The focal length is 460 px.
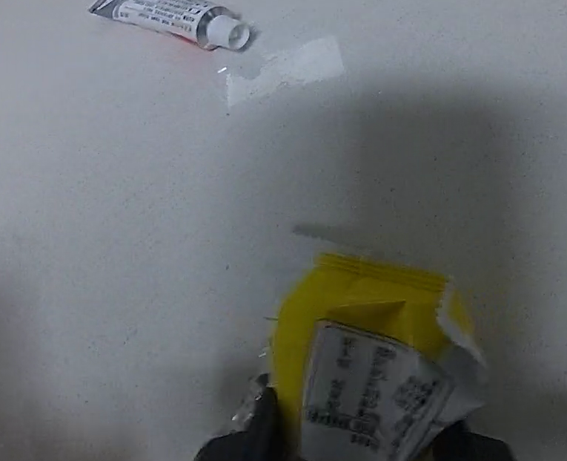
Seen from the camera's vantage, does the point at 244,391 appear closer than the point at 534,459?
No

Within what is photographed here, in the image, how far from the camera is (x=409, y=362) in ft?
0.301

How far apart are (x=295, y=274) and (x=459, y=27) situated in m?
0.109

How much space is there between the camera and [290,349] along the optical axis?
0.335 feet

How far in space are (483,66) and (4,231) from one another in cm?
21.1

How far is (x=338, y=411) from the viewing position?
9.3 cm

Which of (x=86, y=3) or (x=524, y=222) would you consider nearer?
(x=524, y=222)

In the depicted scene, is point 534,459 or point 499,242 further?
point 499,242

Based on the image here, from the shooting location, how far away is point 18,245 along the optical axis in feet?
0.587

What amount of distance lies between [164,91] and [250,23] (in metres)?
0.044

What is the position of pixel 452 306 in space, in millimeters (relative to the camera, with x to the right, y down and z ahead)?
(39, 17, 100)

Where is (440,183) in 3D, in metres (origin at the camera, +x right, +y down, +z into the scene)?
(0.048, -0.015, 0.134)

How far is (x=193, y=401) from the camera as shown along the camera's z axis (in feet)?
0.444

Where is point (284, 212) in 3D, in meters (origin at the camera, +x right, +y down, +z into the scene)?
(0.000, -0.006, 0.145)

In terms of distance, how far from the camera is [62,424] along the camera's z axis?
14.7cm

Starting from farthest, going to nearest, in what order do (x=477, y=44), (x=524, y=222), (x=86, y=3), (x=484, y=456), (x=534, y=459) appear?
(x=86, y=3)
(x=477, y=44)
(x=524, y=222)
(x=534, y=459)
(x=484, y=456)

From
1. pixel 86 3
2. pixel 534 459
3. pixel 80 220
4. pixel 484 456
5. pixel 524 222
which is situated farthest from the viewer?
pixel 86 3

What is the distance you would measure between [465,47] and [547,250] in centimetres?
7.9

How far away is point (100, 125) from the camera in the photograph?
183mm

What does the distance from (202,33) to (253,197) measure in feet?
0.238

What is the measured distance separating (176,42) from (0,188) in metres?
0.109

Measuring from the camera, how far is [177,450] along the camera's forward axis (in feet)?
0.433

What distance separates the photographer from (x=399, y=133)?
0.143 m
